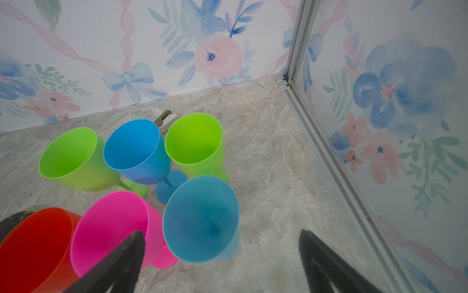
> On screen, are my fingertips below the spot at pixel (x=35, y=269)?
no
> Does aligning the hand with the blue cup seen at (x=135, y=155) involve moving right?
no
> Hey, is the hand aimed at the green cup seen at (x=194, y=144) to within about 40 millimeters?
no
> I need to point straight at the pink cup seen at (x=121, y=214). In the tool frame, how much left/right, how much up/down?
left: 133 millimeters and down: 88 millimeters
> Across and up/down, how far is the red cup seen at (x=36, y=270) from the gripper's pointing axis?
left: 218 millimeters and down: 123 millimeters
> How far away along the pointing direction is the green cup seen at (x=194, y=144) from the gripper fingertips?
193 millimeters
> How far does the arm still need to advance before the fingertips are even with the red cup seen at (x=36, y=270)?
52 millimeters
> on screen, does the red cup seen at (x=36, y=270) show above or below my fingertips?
below
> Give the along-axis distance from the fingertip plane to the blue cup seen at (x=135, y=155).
185 millimeters
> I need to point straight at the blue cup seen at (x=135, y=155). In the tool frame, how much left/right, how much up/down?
left: 143 millimeters and down: 51 millimeters
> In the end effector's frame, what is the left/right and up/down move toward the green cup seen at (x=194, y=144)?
left: 44 millimeters and down: 38 millimeters
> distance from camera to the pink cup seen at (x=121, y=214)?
221 millimeters
